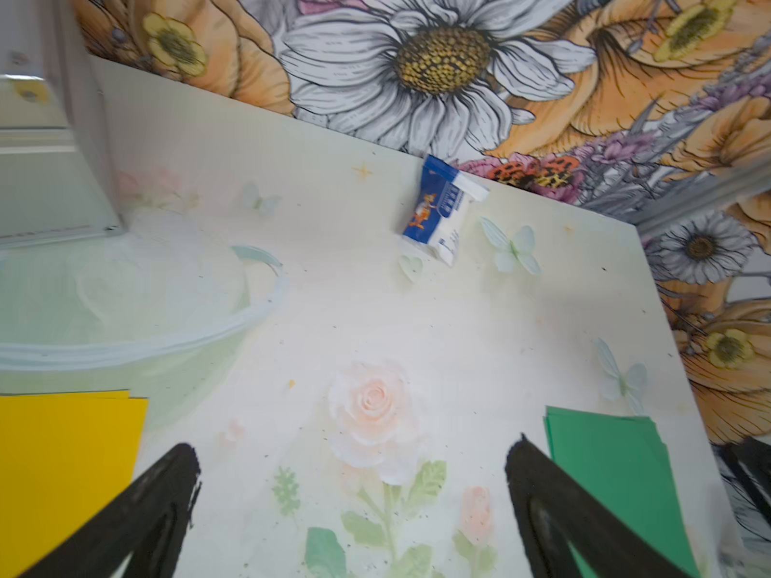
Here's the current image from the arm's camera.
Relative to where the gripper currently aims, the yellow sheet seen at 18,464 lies 23.4 centimetres to the left and 12.0 centimetres down.
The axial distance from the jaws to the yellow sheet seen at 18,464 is 8.4 centimetres.
